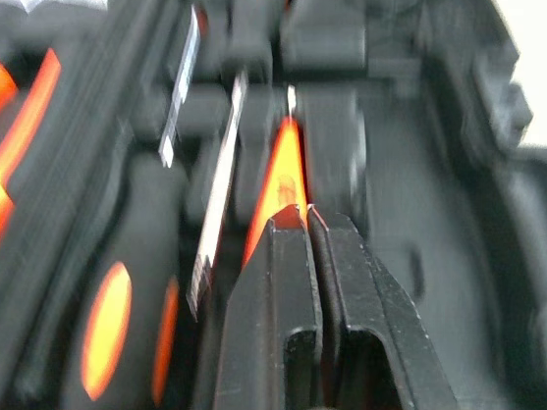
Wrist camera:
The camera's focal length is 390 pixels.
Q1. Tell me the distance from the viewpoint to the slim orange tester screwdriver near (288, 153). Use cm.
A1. 12.0 centimeters.

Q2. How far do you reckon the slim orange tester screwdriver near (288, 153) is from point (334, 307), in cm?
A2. 6.6 centimeters.

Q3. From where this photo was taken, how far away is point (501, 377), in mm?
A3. 100 millimeters.

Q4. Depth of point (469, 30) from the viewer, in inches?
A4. 5.6 inches.

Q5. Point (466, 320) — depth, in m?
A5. 0.108 meters.

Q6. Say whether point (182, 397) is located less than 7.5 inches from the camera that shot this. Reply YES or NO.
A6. YES.

